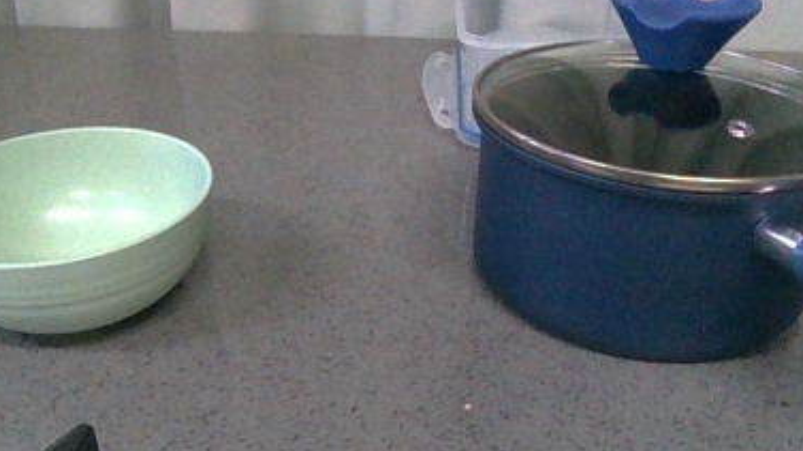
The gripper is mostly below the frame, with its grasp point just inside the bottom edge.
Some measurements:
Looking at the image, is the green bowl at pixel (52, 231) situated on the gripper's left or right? Aligning the TCP with the green bowl at pixel (52, 231) requires a shift to the left.
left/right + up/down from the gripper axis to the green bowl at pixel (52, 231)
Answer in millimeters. To line the gripper up with the green bowl at pixel (52, 231) in its own frame, it should move 170 millimeters left and 139 millimeters down.
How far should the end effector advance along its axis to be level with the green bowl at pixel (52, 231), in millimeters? Projected onto the approach axis, the distance from the fingertips to the green bowl at pixel (52, 231) comes to 311 millimeters.
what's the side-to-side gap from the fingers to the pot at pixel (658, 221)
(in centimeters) To line the gripper up with the pot at pixel (658, 221), it needs to move 10.5 centimeters right.
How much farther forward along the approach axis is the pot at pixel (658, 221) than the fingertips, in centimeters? The forward distance from the fingertips along the approach axis to the pot at pixel (658, 221) is 21.7 centimeters.
